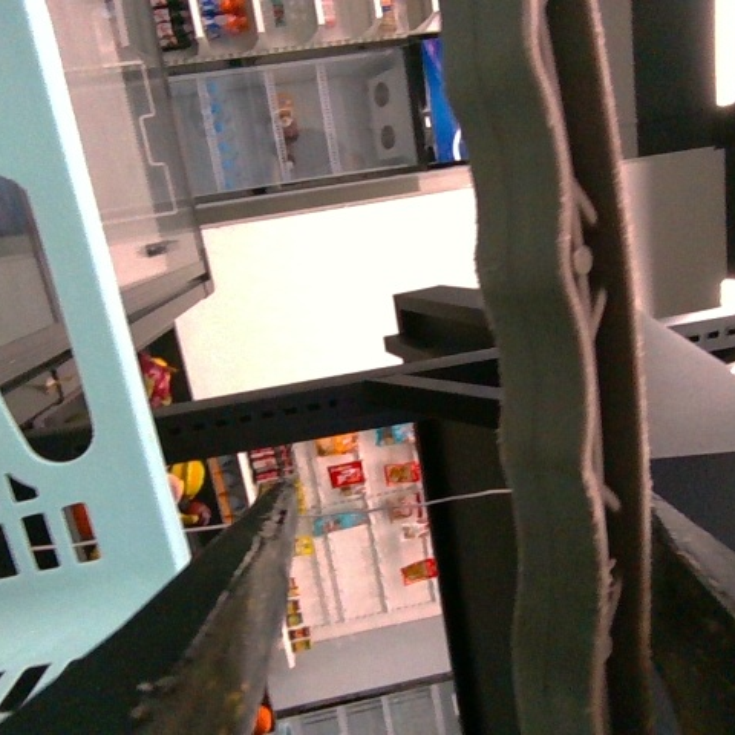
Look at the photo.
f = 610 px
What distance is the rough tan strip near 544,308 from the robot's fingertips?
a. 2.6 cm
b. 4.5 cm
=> b
